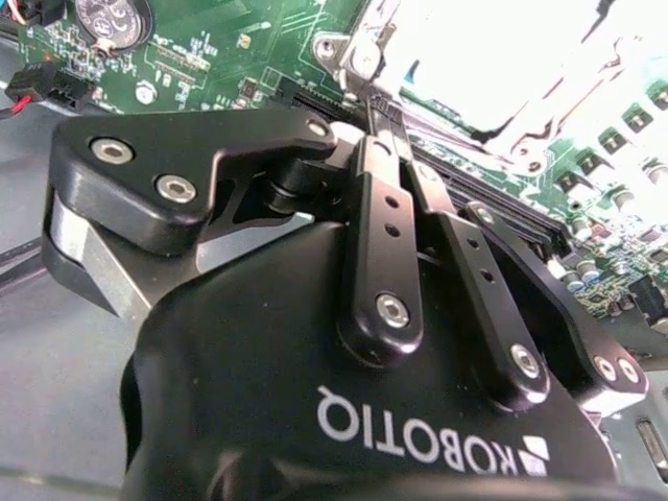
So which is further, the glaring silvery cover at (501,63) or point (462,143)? Point (462,143) is farther.
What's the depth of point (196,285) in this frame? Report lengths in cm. That's 7.1 cm.
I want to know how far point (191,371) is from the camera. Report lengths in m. Approximately 0.059 m.
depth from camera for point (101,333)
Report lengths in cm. Approximately 11.2 cm.
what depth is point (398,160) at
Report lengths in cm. Roughly 13.1 cm from the viewpoint.
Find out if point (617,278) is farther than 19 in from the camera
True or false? false
